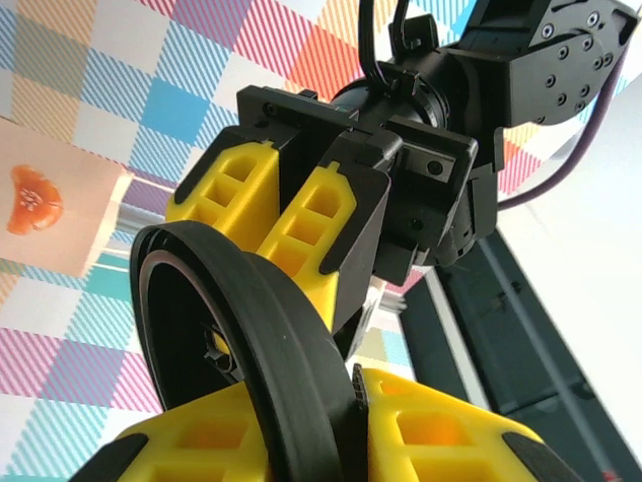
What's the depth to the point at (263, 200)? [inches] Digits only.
5.2
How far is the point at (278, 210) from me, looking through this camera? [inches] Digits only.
5.8
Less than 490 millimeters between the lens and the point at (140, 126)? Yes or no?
no
